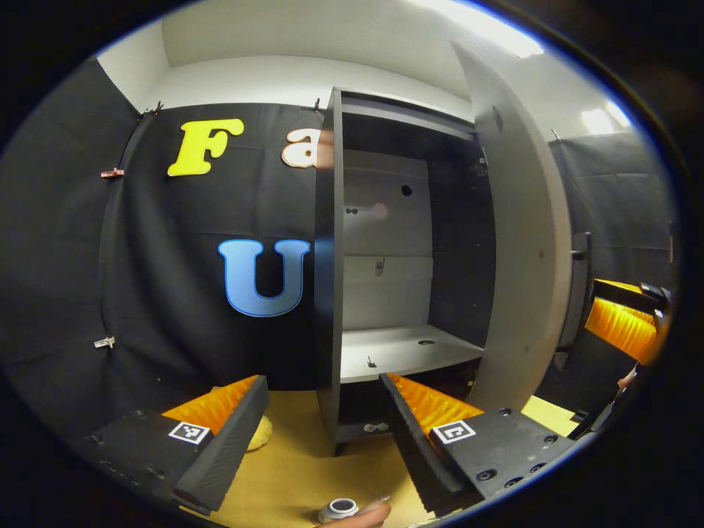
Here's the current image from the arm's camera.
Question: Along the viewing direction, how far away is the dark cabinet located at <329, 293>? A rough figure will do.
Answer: 0.39 m

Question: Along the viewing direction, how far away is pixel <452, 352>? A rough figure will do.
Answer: 0.49 m

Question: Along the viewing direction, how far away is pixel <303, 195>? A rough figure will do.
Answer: 0.83 m

